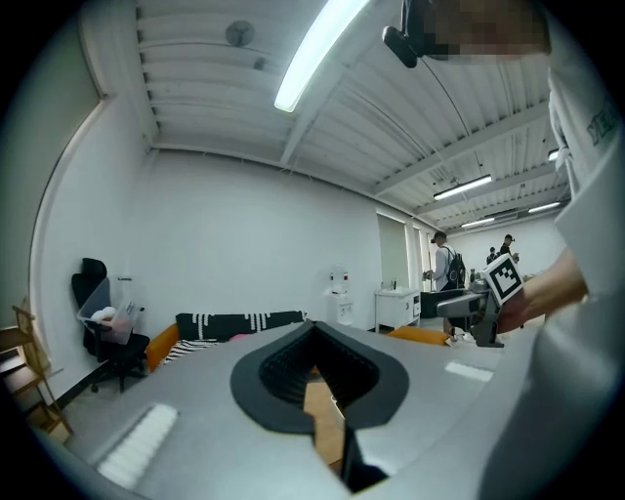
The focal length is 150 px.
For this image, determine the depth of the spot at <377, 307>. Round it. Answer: 8 ft
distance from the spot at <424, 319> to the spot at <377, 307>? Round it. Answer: 5 ft
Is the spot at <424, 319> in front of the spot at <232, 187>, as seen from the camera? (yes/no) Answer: no
